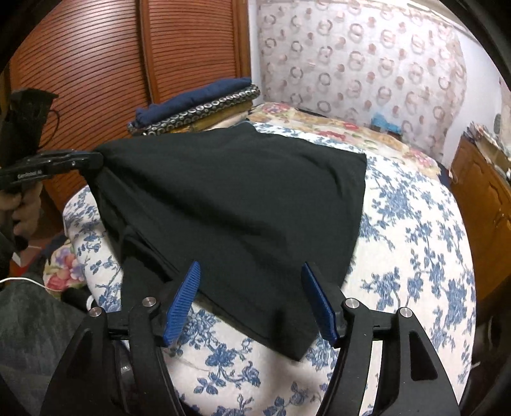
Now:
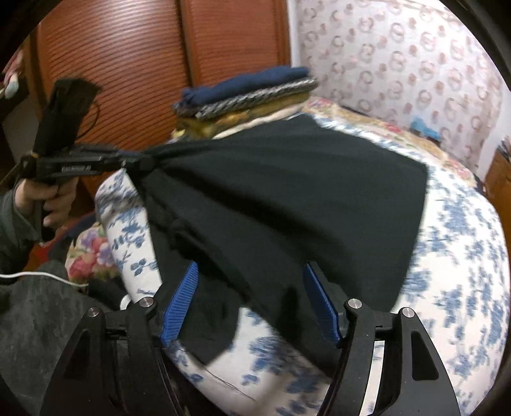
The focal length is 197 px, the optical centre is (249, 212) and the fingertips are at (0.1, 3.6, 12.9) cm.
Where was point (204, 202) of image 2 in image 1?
[154, 204]
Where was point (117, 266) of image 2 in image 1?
[82, 272]
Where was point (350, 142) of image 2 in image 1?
[288, 143]
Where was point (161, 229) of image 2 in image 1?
[115, 232]
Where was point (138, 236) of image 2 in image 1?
[96, 243]
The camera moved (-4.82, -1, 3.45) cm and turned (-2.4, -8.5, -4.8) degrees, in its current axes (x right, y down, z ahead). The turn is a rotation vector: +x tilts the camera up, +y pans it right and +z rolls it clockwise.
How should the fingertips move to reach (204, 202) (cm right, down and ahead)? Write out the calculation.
In image 1: (154, 204)
Lens distortion: too large to triangulate
Depth ≈ 18.9 cm
Right of the camera = (x - centre x) × depth / focal length = (204 - 249) × 18.9 / 197 = -4.3 cm
Down from the camera = (y - centre y) × depth / focal length = (202 - 212) × 18.9 / 197 = -1.0 cm
From the fingertips = (right, down, depth) - fingertips = (-4.3, -1.0, 18.9) - (0.1, 3.6, 12.9) = (-4.4, -4.6, 6.0) cm
Between the fingers? no
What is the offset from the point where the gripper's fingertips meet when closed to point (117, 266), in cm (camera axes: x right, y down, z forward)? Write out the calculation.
In image 1: (82, 272)
Lens distortion: too large to triangulate
Depth ≈ 16.8 cm
Right of the camera ≈ -14.0 cm
Down from the camera ≈ 5.7 cm
From the fingertips = (right, down, depth) - fingertips = (-14.0, 5.7, 16.8) - (0.1, 3.6, 12.9) = (-14.1, 2.1, 3.9) cm
Between the fingers? no
